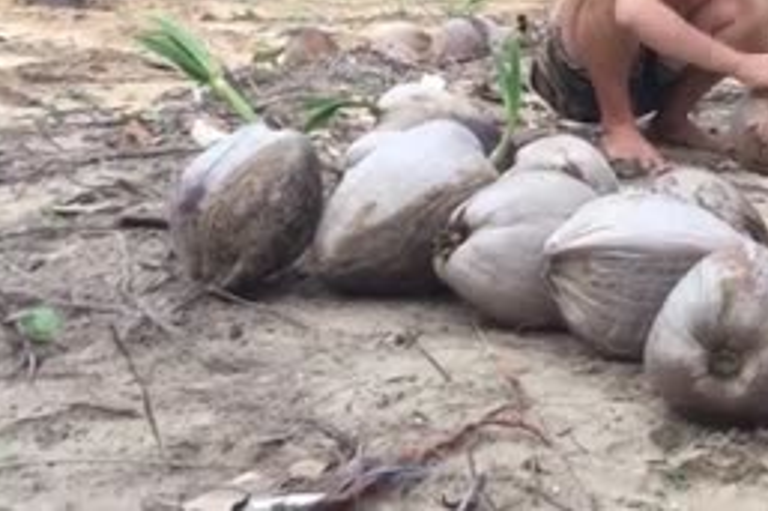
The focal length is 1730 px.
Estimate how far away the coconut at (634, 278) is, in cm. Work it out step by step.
Edges: (692, 202), (575, 336)
Actual size: about 23.5 cm
Size in pixels = sqrt((692 - 575)^2 + (336 - 202)^2) = 178 px
Depth = focal length * actual size / size in pixels = 1730 * 23.5 / 178 = 228.4 cm
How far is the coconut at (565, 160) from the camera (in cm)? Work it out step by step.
Edges: (515, 153), (619, 181)
Actual size: about 16.9 cm
Size in pixels = sqrt((619 - 515)^2 + (181 - 153)^2) = 108 px
Depth = focal length * actual size / size in pixels = 1730 * 16.9 / 108 = 270.7 cm
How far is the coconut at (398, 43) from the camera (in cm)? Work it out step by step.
Edges: (365, 37), (431, 46)
Actual size: about 22.3 cm
Size in pixels = sqrt((431 - 365)^2 + (46 - 37)^2) = 67 px
Depth = focal length * actual size / size in pixels = 1730 * 22.3 / 67 = 575.8 cm
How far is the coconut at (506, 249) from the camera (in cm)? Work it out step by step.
Edges: (547, 169), (504, 326)
Actual size: about 23.1 cm
Size in pixels = sqrt((547 - 504)^2 + (326 - 169)^2) = 163 px
Depth = focal length * actual size / size in pixels = 1730 * 23.1 / 163 = 245.2 cm
